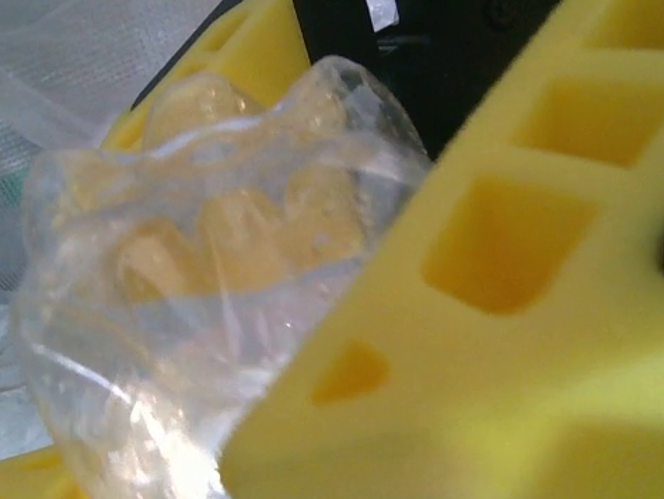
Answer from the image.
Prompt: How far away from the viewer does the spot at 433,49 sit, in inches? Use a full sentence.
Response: Along the camera's viewing axis, the spot at 433,49 is 4.5 in out.

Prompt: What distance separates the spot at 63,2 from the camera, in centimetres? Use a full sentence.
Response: Relative to the camera, the spot at 63,2 sits at a depth of 18.8 cm.

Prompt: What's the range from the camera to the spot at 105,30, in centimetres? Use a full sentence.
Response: The camera sees the spot at 105,30 at a depth of 20.0 cm.

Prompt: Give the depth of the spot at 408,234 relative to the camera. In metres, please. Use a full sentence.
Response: The camera is separated from the spot at 408,234 by 0.044 m.

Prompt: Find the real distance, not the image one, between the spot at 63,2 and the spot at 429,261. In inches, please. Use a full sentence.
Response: The spot at 63,2 and the spot at 429,261 sit about 7.8 in from each other.

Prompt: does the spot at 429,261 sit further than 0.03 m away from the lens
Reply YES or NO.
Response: YES

